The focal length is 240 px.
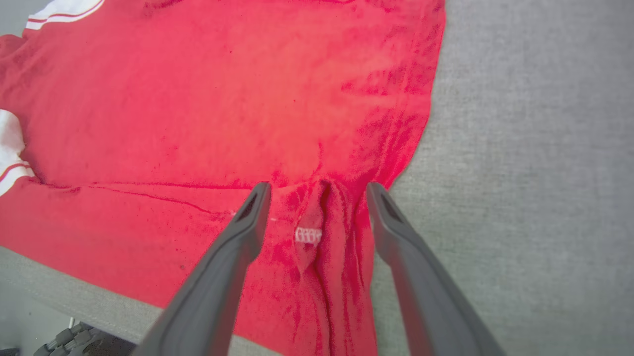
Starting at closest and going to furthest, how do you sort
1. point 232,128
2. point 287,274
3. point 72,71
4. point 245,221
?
point 245,221, point 287,274, point 232,128, point 72,71

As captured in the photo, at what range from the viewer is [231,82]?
16.7 cm

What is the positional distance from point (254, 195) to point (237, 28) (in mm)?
148

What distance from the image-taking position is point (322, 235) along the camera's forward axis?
0.413 feet

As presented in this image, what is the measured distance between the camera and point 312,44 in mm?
161

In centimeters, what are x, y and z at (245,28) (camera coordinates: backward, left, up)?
(-17.8, 5.2, 10.8)

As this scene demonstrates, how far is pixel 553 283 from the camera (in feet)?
0.35

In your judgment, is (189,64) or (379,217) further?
(189,64)

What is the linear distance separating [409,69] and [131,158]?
0.20 metres

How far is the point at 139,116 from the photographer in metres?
0.18

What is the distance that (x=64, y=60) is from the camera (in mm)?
223

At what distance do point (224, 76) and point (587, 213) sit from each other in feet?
0.72

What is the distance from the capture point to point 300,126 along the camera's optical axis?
14.9cm

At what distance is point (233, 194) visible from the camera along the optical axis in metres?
0.15

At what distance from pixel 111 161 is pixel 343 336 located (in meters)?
0.20

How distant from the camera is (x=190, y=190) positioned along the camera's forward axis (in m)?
0.15

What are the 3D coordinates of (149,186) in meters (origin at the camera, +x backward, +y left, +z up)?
(-0.162, 0.112, -0.008)

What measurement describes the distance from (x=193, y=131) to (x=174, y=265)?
87mm

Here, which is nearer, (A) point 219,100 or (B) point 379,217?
(B) point 379,217

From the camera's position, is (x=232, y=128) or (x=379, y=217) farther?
(x=232, y=128)

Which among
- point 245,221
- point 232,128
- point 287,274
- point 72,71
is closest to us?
point 245,221

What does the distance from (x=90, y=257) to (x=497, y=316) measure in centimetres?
24.7

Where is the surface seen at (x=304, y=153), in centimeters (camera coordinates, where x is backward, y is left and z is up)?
(-14.4, 0.7, 1.3)
